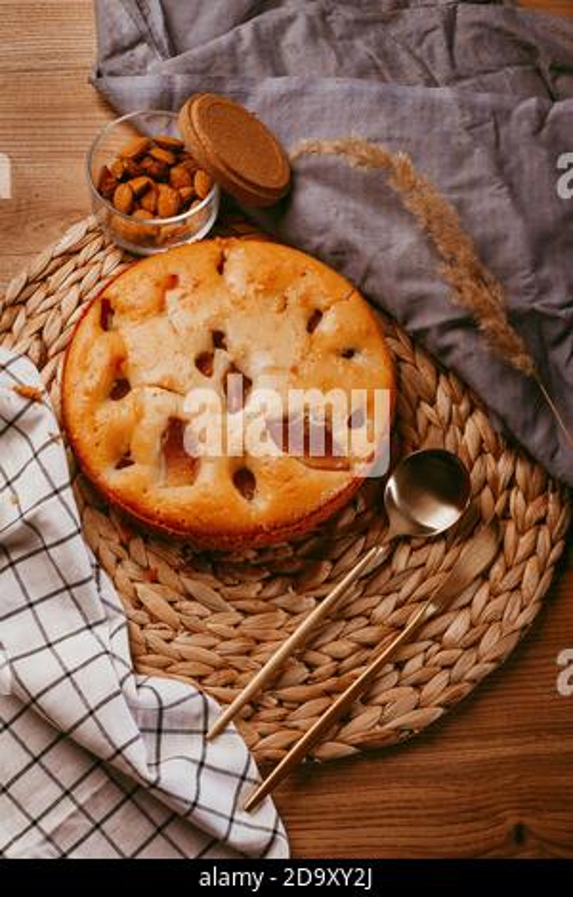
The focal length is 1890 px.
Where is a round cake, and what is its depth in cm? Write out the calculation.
Location: (228, 392)
Endpoints: (63, 392), (388, 392)
Span in pixels = 388 - 63 = 325 px
True span ≈ 19.2 cm
Depth = focal length * true span / span in pixels = 1890 * 19.2 / 325 = 111.7 cm
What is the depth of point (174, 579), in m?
1.123
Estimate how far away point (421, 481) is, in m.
1.123
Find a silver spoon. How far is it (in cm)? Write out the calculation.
Location: (409, 514)
Endpoints: (207, 735), (455, 457)
Span in pixels = sqrt((455 - 207)^2 + (735 - 457)^2) = 373 px
True span ≈ 22.2 cm
Depth = focal length * true span / span in pixels = 1890 * 22.2 / 373 = 112.5 cm
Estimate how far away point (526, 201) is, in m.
1.175
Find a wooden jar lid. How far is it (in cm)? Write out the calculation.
Location: (235, 149)
Endpoints: (188, 100), (281, 195)
Span in pixels = sqrt((281 - 188)^2 + (195 - 100)^2) = 133 px
True span ≈ 8.2 cm
Depth = focal length * true span / span in pixels = 1890 * 8.2 / 133 = 116.5 cm
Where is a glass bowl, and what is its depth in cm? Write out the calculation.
Location: (153, 226)
Endpoints: (113, 121), (170, 247)
Span in pixels = sqrt((170 - 113)^2 + (247 - 121)^2) = 138 px
True span ≈ 8.6 cm
Depth = focal length * true span / span in pixels = 1890 * 8.6 / 138 = 117.8 cm
